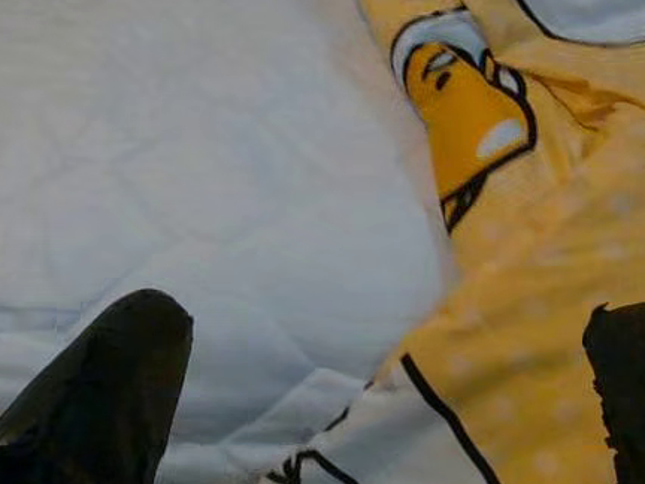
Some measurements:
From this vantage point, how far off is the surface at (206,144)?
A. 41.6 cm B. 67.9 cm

A. 41.6 cm

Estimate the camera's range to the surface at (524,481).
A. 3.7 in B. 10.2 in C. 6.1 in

B. 10.2 in

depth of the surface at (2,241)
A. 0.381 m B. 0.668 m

A. 0.381 m

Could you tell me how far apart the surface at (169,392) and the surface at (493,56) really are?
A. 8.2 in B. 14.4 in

B. 14.4 in

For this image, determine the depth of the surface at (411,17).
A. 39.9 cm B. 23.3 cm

A. 39.9 cm

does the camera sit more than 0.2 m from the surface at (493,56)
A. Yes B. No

A. Yes

